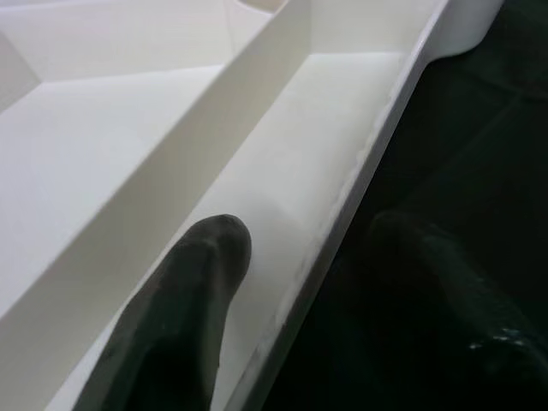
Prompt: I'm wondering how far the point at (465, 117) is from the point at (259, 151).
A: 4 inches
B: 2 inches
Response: A

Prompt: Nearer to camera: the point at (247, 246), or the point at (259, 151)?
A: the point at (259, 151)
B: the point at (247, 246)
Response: B

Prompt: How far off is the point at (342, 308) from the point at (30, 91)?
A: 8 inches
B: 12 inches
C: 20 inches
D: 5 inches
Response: B

